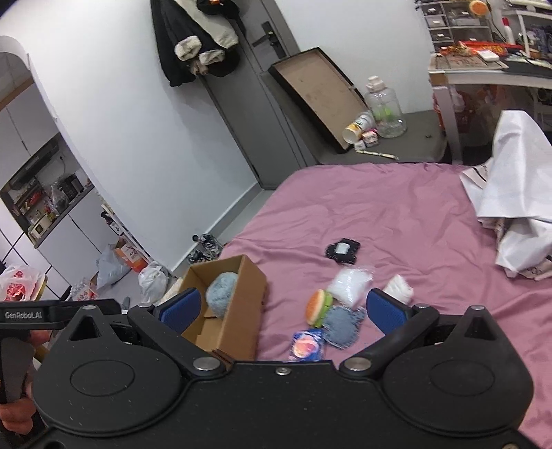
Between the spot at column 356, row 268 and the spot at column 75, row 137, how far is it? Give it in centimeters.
Straight line: 145.5 cm.
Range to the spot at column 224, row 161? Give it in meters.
That's 1.712 m.
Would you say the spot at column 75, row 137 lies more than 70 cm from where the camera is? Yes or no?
yes
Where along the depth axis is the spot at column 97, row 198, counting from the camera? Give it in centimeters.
Close to 201.8 cm.
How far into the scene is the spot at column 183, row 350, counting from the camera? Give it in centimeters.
Approximately 6.1 cm.
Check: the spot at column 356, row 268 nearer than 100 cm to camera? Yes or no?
yes
